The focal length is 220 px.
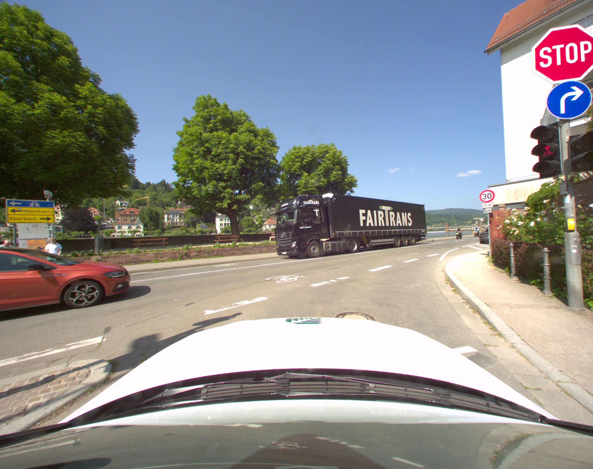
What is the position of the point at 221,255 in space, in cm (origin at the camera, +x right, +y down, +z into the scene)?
(-574, 163, 1614)

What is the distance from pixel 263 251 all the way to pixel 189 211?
1297 cm

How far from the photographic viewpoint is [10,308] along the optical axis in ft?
14.5

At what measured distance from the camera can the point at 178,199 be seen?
24526 millimetres

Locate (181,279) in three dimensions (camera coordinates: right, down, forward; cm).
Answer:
(-417, 162, 777)

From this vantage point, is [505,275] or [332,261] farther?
[332,261]

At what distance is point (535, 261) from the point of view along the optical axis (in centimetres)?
478

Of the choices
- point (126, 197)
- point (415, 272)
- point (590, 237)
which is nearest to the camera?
point (590, 237)

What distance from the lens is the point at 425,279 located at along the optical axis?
667 centimetres

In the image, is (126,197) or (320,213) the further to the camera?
(126,197)

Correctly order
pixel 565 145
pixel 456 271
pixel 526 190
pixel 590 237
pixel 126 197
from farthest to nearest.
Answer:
1. pixel 126 197
2. pixel 526 190
3. pixel 456 271
4. pixel 590 237
5. pixel 565 145

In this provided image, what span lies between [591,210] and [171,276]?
12.8m

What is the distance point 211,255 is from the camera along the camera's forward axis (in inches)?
619

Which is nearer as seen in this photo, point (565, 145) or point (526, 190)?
point (565, 145)

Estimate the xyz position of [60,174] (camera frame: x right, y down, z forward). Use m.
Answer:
(-14.23, -3.40, 13.14)

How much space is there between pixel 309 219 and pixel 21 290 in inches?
446

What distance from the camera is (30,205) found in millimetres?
10781

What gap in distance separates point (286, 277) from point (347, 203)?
370 inches

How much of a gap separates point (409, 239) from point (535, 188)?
11332mm

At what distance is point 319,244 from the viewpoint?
45.4 ft

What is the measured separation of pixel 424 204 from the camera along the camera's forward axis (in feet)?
74.5

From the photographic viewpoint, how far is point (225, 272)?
902 cm

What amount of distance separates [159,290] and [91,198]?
737 inches
